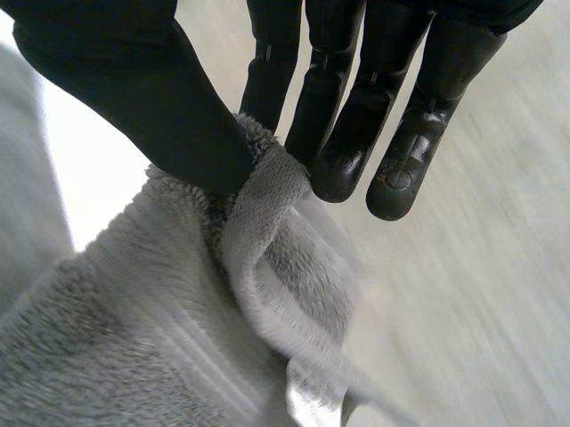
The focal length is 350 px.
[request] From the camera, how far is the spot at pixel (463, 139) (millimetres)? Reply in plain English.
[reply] The depth is 551 millimeters.
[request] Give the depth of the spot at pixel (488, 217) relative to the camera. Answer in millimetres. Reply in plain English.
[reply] It's 525 millimeters away.
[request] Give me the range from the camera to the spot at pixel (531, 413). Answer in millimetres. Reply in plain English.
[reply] That's 475 millimeters.
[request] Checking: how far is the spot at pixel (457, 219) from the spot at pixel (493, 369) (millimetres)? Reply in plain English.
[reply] Around 221 millimeters, point to point.
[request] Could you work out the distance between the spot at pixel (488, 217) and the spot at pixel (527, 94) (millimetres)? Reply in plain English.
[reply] Close to 197 millimeters.
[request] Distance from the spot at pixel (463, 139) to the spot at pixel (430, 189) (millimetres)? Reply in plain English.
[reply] I get 95 millimeters.
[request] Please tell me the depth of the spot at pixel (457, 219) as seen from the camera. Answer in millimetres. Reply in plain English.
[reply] Roughly 539 millimeters.
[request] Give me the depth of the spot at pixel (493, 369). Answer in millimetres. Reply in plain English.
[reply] It's about 496 millimeters away.
